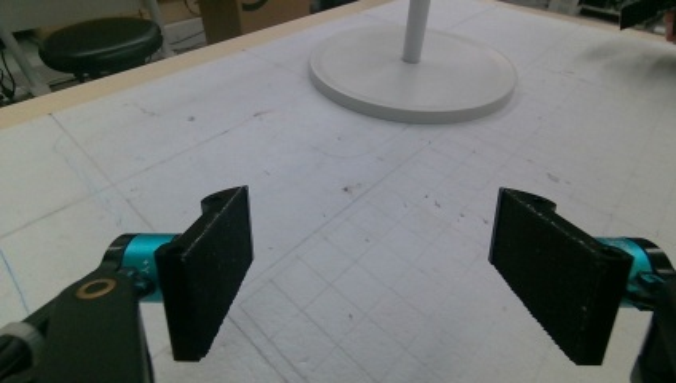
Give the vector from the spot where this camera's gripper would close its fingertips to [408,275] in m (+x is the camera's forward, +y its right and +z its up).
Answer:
(0.069, 0.028, -0.037)

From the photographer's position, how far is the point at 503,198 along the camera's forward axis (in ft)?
0.322

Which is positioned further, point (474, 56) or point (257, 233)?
point (474, 56)

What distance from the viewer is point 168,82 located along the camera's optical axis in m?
0.335

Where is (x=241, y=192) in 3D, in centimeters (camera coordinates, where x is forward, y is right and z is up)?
(9.8, -2.7, 0.0)

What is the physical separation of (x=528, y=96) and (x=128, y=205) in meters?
0.348

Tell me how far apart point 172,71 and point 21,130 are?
5.41 inches

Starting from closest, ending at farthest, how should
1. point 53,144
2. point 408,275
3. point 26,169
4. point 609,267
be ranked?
point 609,267, point 408,275, point 26,169, point 53,144

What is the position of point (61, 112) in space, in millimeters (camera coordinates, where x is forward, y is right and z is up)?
(291, -235, 67)

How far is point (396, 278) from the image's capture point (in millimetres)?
180

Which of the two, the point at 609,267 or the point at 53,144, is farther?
the point at 53,144

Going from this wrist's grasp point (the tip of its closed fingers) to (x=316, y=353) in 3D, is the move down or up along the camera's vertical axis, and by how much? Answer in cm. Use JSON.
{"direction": "down", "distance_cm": 6.4}

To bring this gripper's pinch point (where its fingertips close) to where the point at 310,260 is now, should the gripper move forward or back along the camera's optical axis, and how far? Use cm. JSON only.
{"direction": "forward", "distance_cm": 7.4}

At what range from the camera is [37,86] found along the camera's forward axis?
5.085 ft

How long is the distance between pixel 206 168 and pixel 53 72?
2083mm

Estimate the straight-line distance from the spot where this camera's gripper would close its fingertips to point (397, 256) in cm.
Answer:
8.5

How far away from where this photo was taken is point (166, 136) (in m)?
0.269

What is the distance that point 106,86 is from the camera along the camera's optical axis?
1.067ft

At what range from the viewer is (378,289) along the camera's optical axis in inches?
6.91

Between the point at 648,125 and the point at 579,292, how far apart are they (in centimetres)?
32.5

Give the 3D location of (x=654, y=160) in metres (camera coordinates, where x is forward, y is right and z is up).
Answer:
(0.259, 0.239, 0.024)

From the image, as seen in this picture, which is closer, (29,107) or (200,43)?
(29,107)

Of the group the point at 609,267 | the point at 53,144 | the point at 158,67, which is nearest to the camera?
the point at 609,267

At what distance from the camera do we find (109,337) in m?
0.050

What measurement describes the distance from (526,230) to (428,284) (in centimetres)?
9.9

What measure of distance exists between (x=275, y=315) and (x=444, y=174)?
148 mm

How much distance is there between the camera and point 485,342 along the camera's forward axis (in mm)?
157
